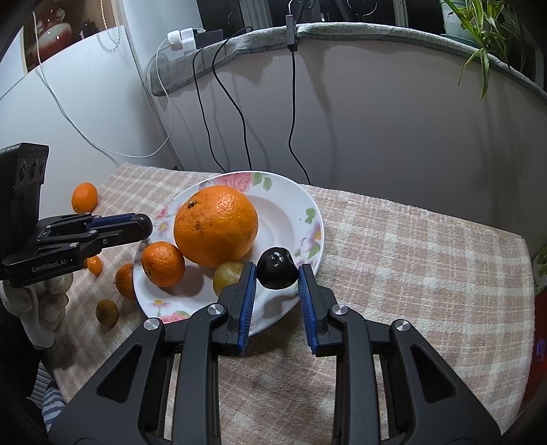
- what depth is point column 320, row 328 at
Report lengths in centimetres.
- 7.1 centimetres.
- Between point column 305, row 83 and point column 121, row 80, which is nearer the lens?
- Point column 305, row 83.
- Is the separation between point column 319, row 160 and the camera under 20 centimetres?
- No.
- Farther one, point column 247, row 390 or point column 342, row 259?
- Point column 342, row 259.
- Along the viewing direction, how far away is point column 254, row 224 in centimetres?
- 16.9 centimetres.
